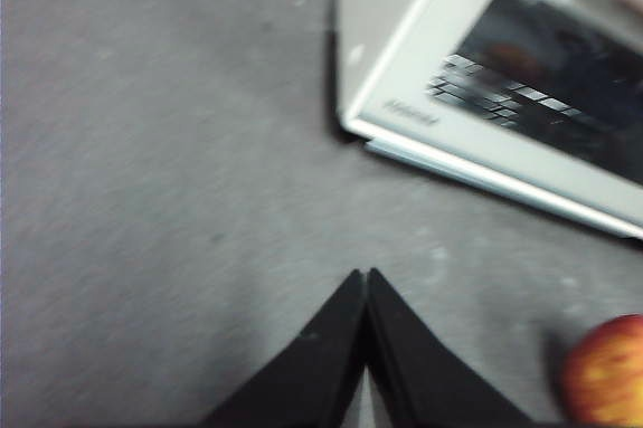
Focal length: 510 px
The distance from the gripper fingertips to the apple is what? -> Estimated at 8.7 inches.
